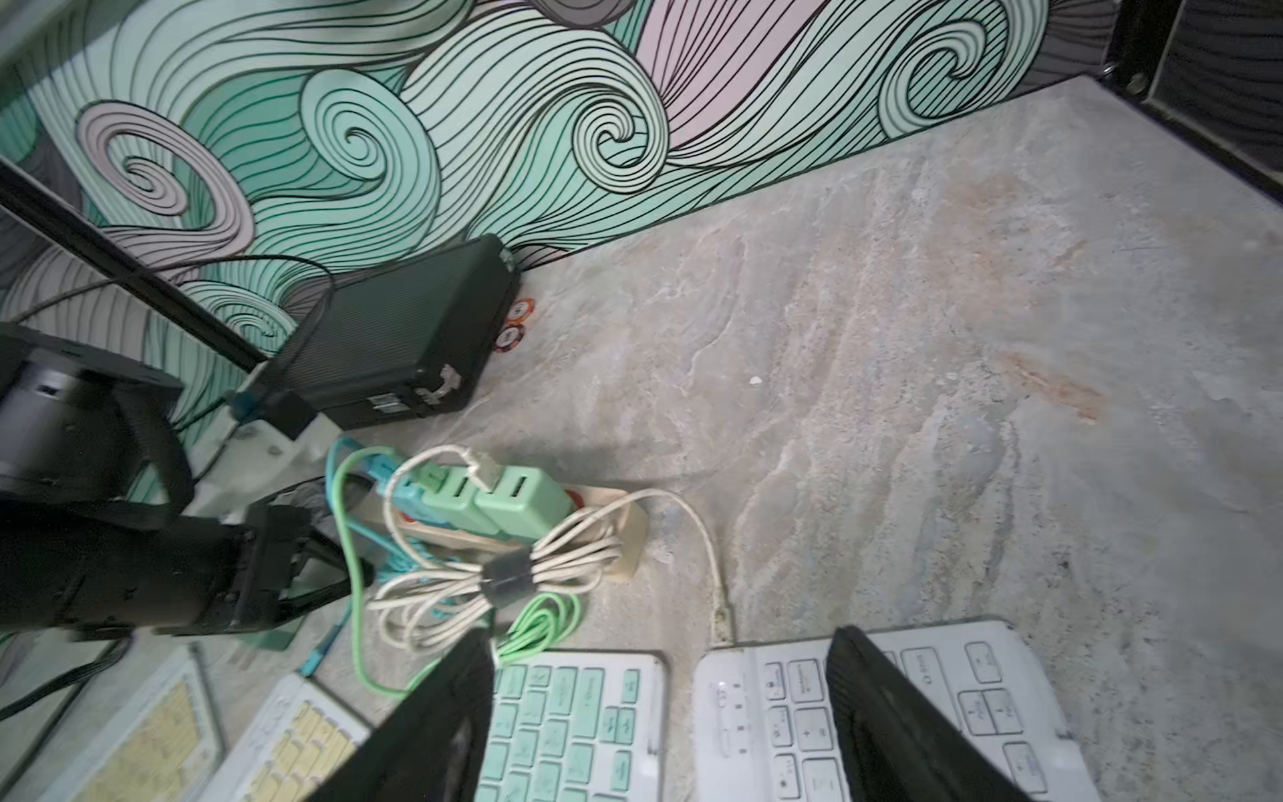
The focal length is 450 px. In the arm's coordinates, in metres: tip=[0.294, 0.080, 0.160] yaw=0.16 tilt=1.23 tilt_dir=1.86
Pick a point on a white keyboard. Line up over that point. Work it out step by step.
White keyboard: at (764, 714)
Going straight down, the gripper lands at: (777, 753)
Offset right in the picture ≈ -0.004 m
Offset up in the picture ≈ 0.014 m
Picture right, in the arm's axes = (cos(yaw), sin(yaw)) = (cos(0.16), sin(0.16)) = (0.987, 0.159)
Picture up, in the arm's axes = (-sin(yaw), cos(yaw)) = (-0.159, 0.987)
Move = offset right × picture right + offset up × picture up = -0.004 × (0.987, 0.159) + 0.014 × (-0.159, 0.987) = (-0.006, 0.013) m
Goal = tip + move = (0.294, 0.080) + (-0.006, 0.013) = (0.288, 0.093) m
Length of the move = √((-0.006)² + 0.013²) = 0.014 m
Lined up before moving (within 0.02 m)? 0.014 < 0.02, so yes
